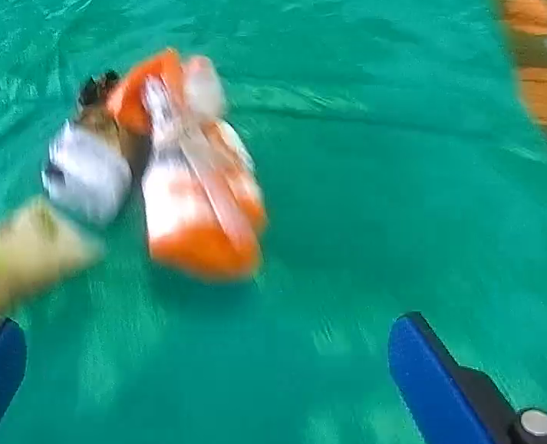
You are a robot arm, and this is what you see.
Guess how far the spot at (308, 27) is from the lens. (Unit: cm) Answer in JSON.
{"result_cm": 28.5}
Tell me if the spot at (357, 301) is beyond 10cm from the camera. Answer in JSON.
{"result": true}
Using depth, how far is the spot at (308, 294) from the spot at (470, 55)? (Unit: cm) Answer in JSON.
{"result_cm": 19.3}
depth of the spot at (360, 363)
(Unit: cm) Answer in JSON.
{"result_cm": 15.4}
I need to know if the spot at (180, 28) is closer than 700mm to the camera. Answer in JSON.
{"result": true}
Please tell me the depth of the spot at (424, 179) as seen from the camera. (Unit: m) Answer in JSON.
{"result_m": 0.203}
